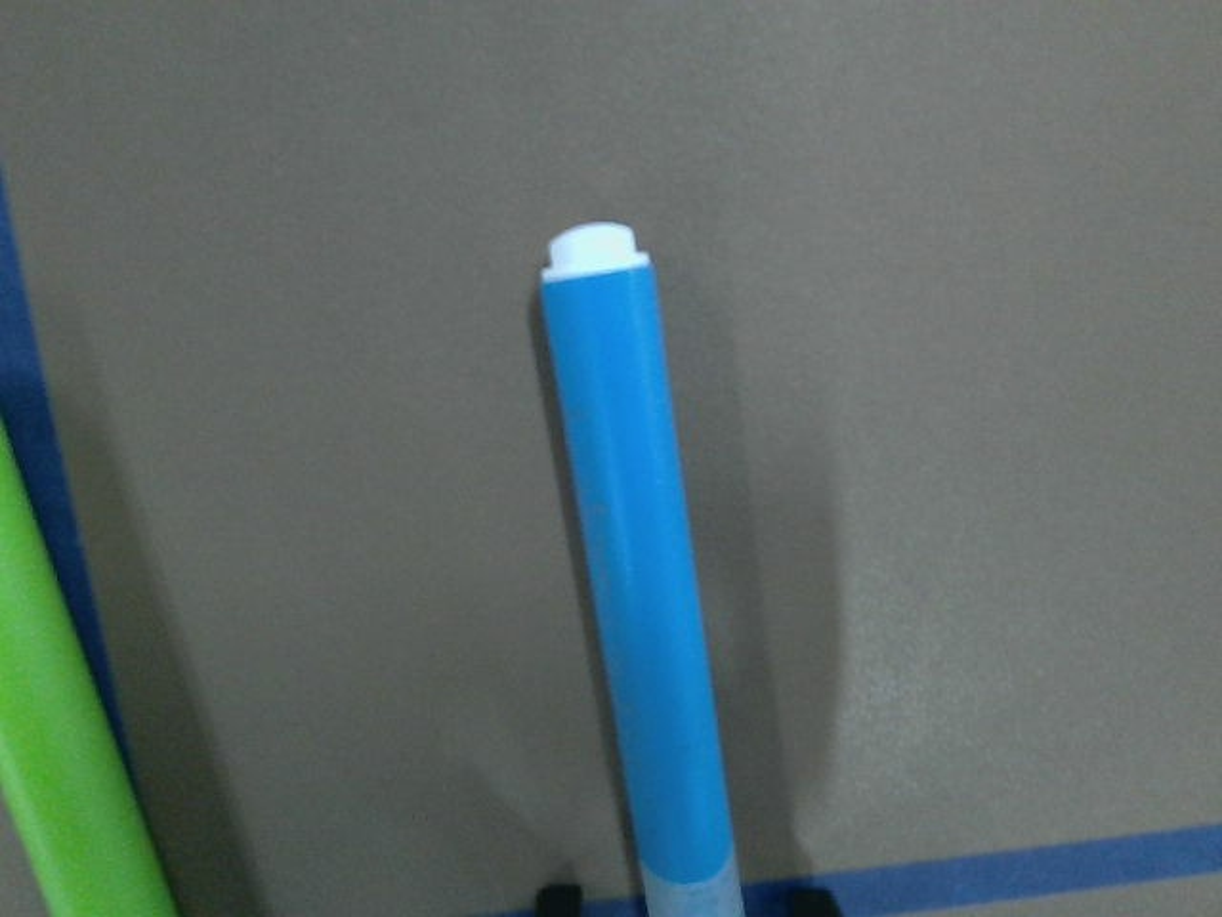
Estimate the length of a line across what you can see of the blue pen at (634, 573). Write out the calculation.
True size ≈ 1.5 cm
Endpoints: (593, 580), (693, 565)
Size in pixels = √((693 − 593)² + (580 − 565)²) = 101 px
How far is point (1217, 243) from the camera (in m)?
0.137
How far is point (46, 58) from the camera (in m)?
0.119
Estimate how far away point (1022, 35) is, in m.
0.129
